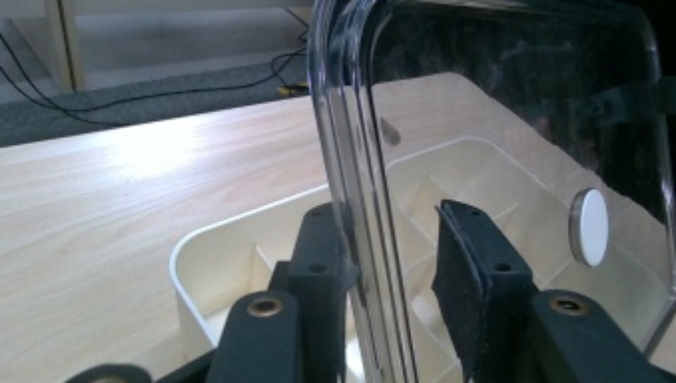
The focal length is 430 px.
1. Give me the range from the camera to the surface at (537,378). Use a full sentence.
In this image, the depth of the surface at (537,378) is roughly 6.6 centimeters.
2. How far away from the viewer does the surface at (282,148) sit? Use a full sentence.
The surface at (282,148) lies at roughly 42.5 centimeters from the camera.
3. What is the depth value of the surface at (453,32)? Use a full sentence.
From where the picture was taken, the surface at (453,32) is about 16.5 centimeters away.
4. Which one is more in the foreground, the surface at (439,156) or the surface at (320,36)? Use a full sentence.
Checking the surface at (439,156) against the surface at (320,36), the one with less depth is the surface at (320,36).
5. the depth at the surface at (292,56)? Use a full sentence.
By my estimate, the surface at (292,56) is 194.6 centimeters from the camera.
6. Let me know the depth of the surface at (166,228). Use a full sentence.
The camera is separated from the surface at (166,228) by 32.1 centimeters.
